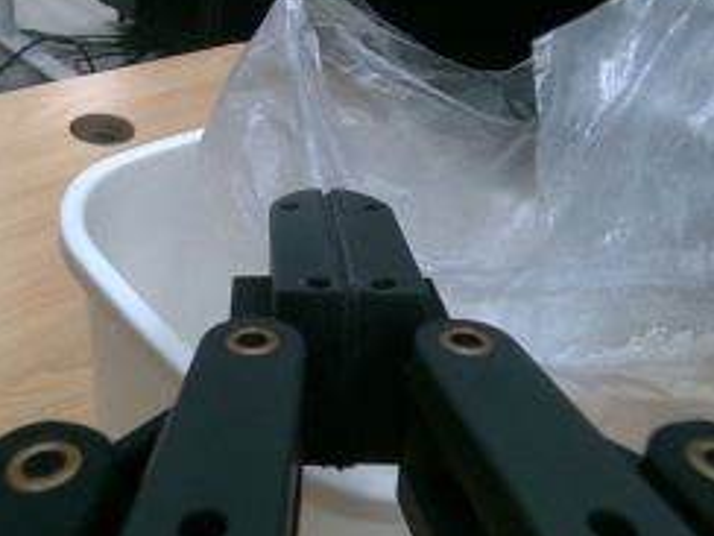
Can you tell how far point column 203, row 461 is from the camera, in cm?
Approx. 5.7cm.

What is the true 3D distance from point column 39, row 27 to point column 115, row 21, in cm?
Approx. 25.6cm.

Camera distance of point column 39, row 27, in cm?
Approx. 191.5cm.

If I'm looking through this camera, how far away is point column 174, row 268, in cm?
Approx. 19.9cm.

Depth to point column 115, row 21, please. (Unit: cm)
Approx. 206.9cm.

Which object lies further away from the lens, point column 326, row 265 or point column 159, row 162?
Point column 159, row 162.

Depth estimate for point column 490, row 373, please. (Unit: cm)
Approx. 7.3cm.

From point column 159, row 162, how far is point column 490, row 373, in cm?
Approx. 13.2cm.

